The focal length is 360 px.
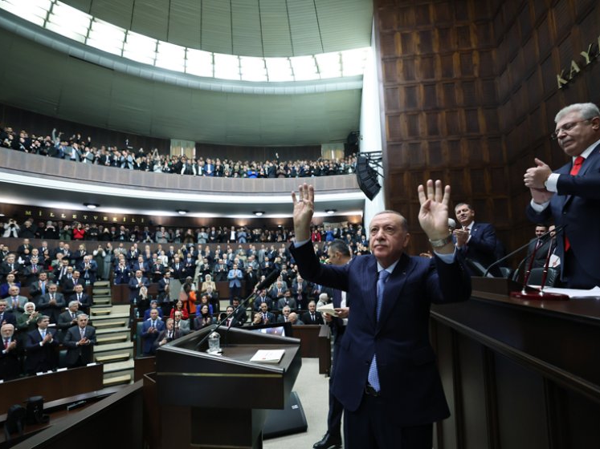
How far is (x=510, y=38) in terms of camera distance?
6425mm

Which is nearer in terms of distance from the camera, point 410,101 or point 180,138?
point 410,101

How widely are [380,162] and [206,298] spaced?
5.42m

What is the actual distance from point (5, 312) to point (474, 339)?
626cm

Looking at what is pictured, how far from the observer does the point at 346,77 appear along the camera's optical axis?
14.1 m

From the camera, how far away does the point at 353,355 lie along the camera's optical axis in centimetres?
138

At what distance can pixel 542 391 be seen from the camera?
1.11 metres

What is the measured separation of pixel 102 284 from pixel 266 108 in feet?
32.5

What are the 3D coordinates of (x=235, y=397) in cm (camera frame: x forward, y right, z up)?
(159, -29, -77)

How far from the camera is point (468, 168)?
23.1 feet

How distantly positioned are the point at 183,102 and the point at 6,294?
35.1 feet

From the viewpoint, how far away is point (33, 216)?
13.2m

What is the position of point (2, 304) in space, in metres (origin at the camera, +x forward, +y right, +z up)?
(5.15, -4.35, -1.17)

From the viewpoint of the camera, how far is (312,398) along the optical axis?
411 centimetres

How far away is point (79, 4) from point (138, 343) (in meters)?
11.3

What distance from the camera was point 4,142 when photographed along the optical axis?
1105cm

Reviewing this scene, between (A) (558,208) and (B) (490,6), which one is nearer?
(A) (558,208)

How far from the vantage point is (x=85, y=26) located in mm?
12141

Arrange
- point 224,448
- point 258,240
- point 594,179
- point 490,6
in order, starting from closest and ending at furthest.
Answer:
point 594,179 → point 224,448 → point 490,6 → point 258,240

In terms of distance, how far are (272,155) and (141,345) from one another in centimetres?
1385

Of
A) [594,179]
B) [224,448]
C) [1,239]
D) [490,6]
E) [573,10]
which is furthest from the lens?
[1,239]

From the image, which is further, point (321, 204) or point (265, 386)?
point (321, 204)

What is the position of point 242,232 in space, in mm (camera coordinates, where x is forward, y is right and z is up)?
(14761, -2400, -350)
